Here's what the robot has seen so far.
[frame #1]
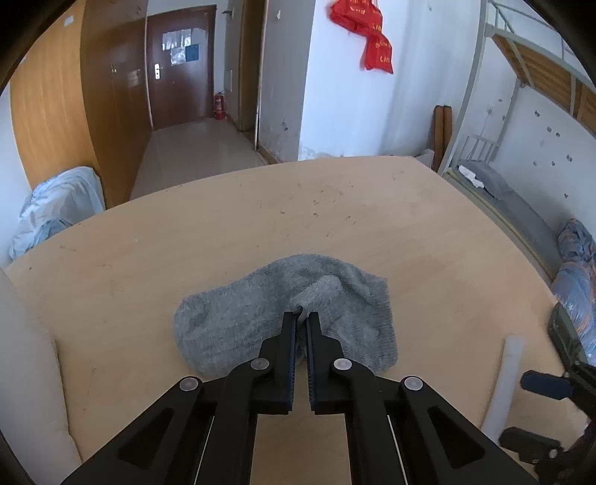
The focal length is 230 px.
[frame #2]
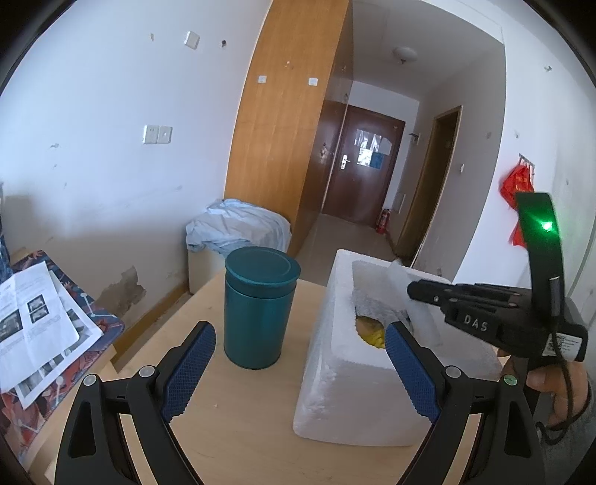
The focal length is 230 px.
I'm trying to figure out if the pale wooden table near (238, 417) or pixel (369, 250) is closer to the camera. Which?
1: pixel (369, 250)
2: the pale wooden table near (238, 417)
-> 2
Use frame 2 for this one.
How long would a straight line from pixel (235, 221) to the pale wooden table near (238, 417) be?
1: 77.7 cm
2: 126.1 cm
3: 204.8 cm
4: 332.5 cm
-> 2
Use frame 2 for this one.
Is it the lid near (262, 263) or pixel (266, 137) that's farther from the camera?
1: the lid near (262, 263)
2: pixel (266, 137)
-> 2
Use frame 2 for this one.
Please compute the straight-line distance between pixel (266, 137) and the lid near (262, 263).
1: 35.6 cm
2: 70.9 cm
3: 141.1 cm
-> 3
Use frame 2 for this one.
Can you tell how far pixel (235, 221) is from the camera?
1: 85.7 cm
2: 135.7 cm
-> 2
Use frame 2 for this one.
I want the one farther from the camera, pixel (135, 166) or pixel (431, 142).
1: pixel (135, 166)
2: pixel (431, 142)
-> 2
